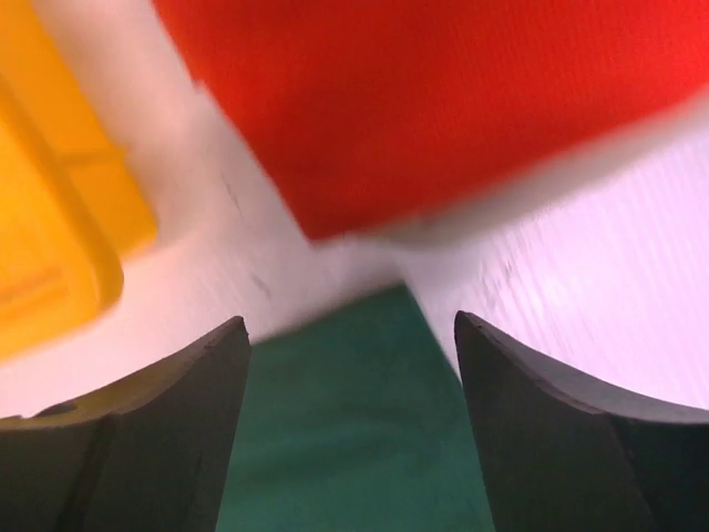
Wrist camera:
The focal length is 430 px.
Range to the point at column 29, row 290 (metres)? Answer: About 0.13m.
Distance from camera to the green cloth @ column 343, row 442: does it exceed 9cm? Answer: Yes.
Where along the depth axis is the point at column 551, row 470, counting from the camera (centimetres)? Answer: About 8cm.
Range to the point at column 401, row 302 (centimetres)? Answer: About 19cm.
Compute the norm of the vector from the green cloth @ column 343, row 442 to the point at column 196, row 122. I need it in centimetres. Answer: About 16cm.
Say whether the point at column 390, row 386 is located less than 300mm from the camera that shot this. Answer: Yes.
